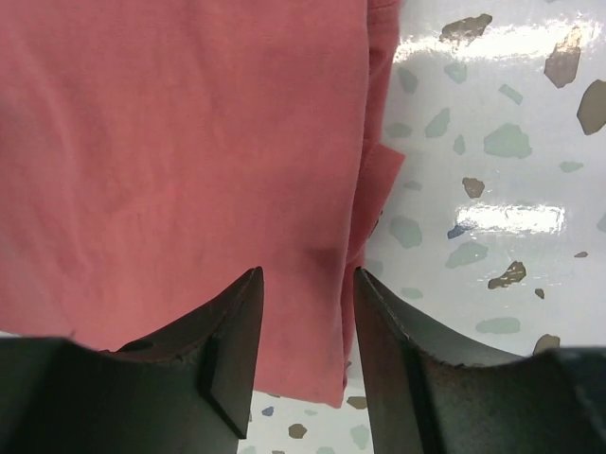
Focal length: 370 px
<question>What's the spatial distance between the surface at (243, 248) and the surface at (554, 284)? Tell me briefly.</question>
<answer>approx 0.150 m</answer>
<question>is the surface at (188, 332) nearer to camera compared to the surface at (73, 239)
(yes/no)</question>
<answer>yes</answer>
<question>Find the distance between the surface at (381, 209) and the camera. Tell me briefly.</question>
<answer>Roughly 0.174 m.</answer>
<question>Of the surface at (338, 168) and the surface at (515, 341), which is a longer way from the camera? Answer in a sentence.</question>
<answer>The surface at (515, 341) is further.</answer>
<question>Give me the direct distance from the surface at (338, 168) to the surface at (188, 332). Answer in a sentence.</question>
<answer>It comes to 0.092 m.</answer>
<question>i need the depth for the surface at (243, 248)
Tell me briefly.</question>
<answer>Maybe 0.178 m.</answer>
